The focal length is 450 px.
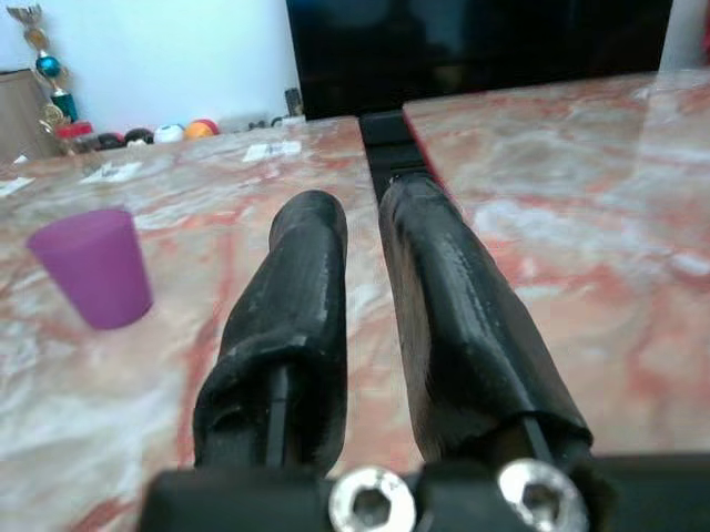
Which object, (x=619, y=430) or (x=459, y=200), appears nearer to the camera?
(x=619, y=430)

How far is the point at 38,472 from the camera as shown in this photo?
0.247m

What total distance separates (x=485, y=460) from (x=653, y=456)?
0.024m

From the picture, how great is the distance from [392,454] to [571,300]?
0.566 ft

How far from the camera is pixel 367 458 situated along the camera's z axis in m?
0.231

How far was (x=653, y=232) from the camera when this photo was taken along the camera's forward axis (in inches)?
14.87

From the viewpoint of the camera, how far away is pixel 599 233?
1.268ft

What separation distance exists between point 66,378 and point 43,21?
1.490 metres

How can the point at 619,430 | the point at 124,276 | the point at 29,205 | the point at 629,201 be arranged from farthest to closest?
the point at 29,205
the point at 629,201
the point at 124,276
the point at 619,430

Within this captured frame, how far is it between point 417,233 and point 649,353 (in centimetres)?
25.4

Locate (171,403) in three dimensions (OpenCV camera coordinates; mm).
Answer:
(-114, 92, 281)

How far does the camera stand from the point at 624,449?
0.212 m

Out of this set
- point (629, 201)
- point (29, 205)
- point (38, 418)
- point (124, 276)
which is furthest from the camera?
point (29, 205)

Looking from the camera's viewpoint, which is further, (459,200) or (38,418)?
(459,200)

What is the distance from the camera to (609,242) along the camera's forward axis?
0.372m

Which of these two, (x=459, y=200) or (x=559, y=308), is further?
(x=459, y=200)

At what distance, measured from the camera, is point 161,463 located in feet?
0.797

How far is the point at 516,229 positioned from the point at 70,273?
0.370 metres

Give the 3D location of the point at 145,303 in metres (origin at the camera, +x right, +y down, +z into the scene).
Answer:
(-0.173, 0.037, 0.376)

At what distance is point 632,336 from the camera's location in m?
0.275

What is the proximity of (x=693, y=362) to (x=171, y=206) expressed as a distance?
575 mm

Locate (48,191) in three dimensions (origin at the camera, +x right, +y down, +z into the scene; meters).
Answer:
(-0.514, -0.115, 0.754)

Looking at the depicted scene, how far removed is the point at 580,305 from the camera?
30.6 cm
